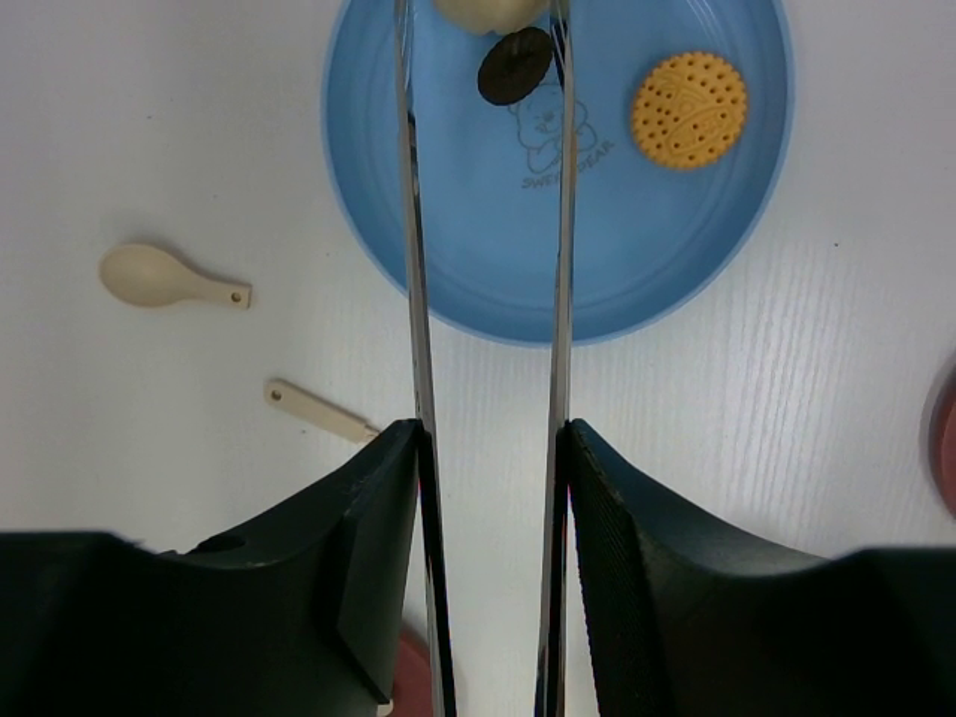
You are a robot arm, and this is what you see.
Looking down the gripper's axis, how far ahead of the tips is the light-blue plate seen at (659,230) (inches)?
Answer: 5.5 inches
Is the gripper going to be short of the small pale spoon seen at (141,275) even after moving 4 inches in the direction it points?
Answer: yes
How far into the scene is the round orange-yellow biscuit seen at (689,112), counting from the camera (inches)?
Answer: 9.8 inches
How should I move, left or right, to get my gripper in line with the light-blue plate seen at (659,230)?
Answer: right
